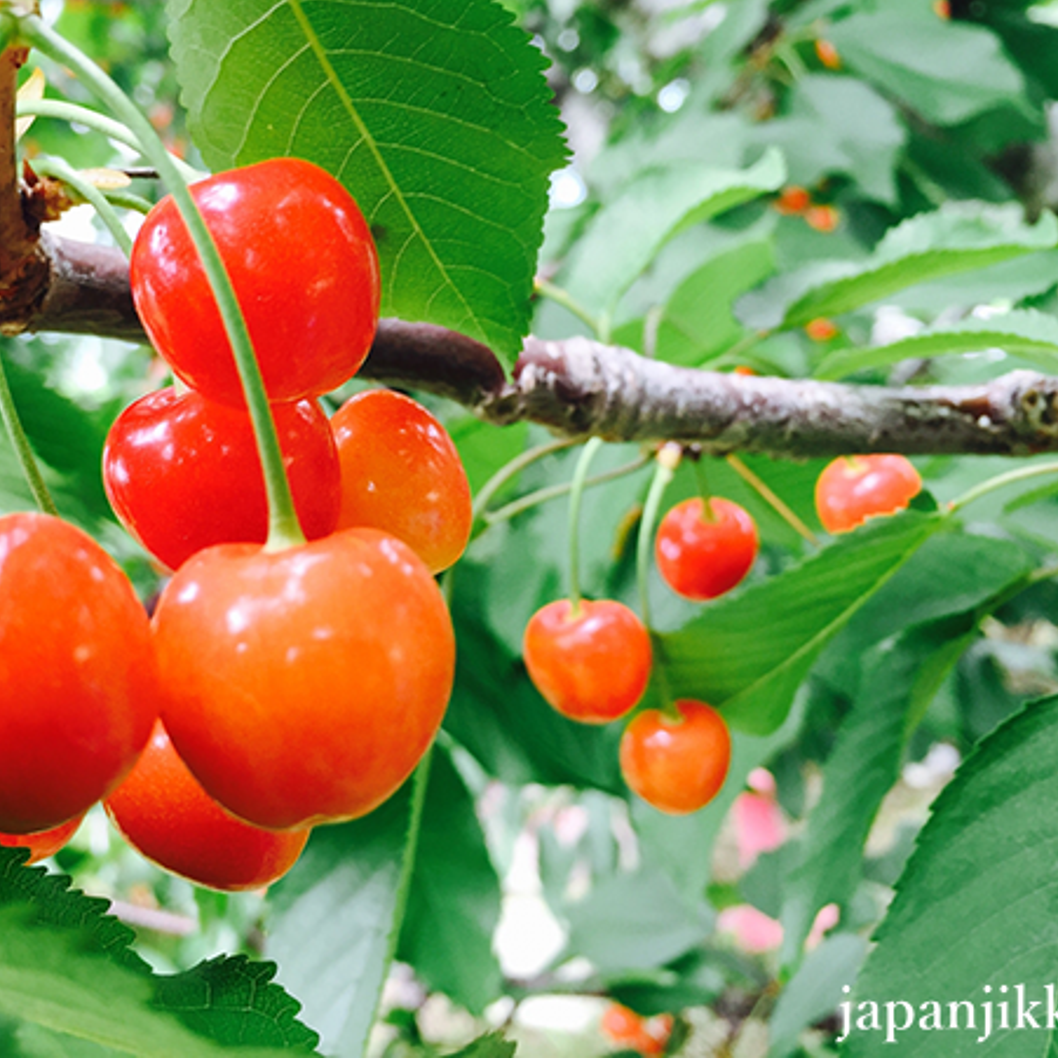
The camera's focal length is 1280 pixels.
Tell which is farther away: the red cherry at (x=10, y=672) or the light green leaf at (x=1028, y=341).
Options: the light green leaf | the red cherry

the light green leaf

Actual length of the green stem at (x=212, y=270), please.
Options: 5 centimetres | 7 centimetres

5 centimetres

